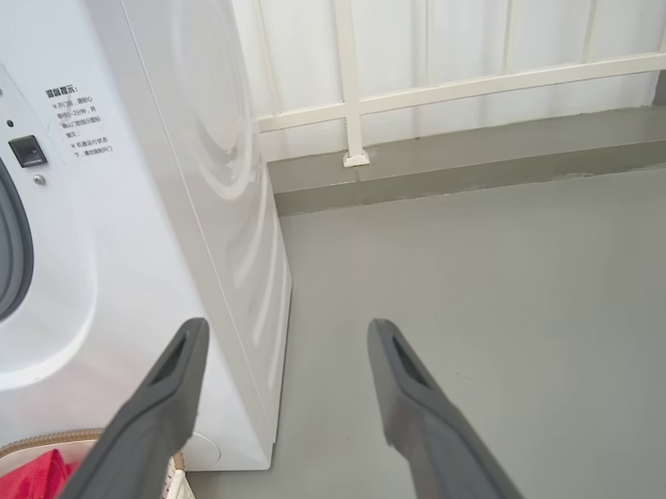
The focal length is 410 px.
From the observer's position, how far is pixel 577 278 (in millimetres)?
883

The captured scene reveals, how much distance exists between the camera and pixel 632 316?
771 millimetres

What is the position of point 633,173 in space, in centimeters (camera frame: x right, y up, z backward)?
(83.9, 20.9, -126.0)

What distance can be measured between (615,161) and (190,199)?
1.285m

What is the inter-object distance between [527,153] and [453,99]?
264 mm

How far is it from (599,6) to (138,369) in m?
1.411

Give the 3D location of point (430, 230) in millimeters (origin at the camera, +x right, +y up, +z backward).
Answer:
(255, 46, -1127)

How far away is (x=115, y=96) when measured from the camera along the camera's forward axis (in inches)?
10.90

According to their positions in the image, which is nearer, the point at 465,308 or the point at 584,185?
the point at 465,308

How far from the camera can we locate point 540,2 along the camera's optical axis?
1203 mm

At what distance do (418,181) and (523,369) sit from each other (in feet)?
2.294

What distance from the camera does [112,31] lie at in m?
0.276

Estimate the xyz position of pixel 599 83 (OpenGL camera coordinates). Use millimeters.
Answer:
(799, 494, -1371)

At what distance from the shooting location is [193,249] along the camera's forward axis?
36.7cm

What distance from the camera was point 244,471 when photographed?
0.561m

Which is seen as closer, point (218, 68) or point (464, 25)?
point (218, 68)

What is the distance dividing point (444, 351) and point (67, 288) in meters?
0.615

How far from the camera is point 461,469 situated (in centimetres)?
6.6

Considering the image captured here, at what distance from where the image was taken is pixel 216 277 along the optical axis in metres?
0.417

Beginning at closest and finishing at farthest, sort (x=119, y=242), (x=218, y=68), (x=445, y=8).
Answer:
1. (x=119, y=242)
2. (x=218, y=68)
3. (x=445, y=8)

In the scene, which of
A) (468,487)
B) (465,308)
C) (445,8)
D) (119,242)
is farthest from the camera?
(445,8)

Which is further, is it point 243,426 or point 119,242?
point 243,426

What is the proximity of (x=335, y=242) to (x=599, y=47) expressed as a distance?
2.997 ft
